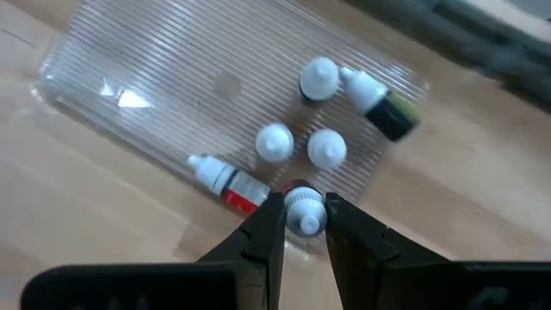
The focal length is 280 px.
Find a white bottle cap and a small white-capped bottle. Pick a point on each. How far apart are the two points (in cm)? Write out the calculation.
White bottle cap: pixel (274, 137), depth ~ 13.7 cm
Small white-capped bottle: pixel (320, 80), depth ~ 13.5 cm
Difference in the image plane ~ 3.6 cm
Depth difference = 13.7 - 13.5 = 0.2 cm
Straight-line distance = sqrt(difference in the image plane**2 + depth difference**2) = sqrt(3.6**2 + 0.2**2) = 3.6 cm
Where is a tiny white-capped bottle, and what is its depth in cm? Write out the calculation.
Location: (389, 111)
Edges: (343, 67), (411, 131)
Size in the image = sqrt((411 - 343)**2 + (131 - 67)**2) = 93 px
Actual size ~ 4.6 cm
Depth = focal length * actual size / size in the image = 280 * 4.6 / 93 = 13.8 cm
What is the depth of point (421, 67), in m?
0.158
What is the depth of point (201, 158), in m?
0.162
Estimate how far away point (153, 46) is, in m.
0.164
